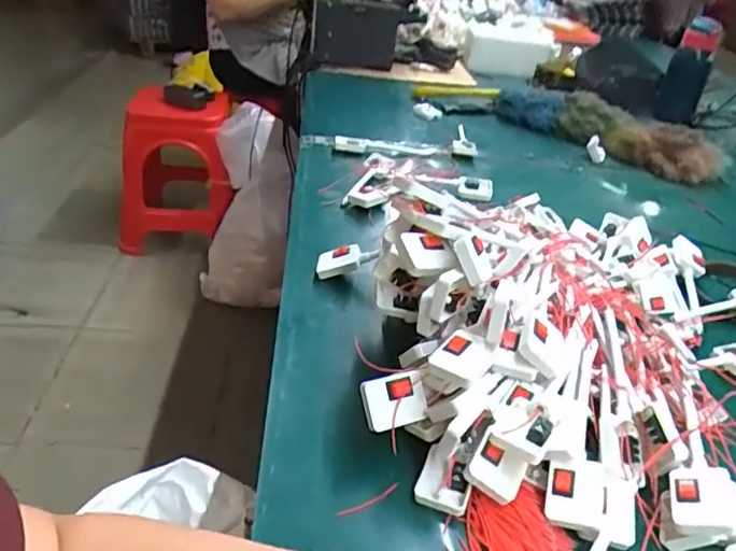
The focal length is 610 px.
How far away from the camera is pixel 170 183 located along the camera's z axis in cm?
209.3

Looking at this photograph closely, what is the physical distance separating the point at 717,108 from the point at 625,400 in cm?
116.8

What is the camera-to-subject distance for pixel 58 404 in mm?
1347

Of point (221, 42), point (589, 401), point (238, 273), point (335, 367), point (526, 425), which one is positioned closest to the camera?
point (526, 425)

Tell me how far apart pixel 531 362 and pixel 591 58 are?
1.092m

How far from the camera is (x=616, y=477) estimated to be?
0.445 metres

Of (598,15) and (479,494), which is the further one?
(598,15)

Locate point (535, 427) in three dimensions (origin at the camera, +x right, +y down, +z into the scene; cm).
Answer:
(11.7, 10.7, 42.6)

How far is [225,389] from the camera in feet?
5.660

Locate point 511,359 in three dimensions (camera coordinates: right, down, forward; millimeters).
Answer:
(113, 67, 478)

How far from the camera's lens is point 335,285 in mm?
666

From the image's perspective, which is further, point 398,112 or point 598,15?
point 598,15

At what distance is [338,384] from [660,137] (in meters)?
0.813

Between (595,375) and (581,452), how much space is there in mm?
92

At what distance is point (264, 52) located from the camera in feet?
6.496

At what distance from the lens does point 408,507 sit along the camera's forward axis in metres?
0.437

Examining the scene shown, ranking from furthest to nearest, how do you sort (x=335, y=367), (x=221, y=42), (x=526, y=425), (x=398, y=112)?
(x=221, y=42)
(x=398, y=112)
(x=335, y=367)
(x=526, y=425)

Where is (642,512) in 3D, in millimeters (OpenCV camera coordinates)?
(197, 170, 434)

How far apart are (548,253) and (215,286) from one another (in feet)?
3.974

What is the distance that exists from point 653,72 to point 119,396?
1451mm

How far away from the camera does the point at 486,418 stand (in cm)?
44.8

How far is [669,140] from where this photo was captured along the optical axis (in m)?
1.026

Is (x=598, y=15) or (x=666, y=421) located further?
(x=598, y=15)
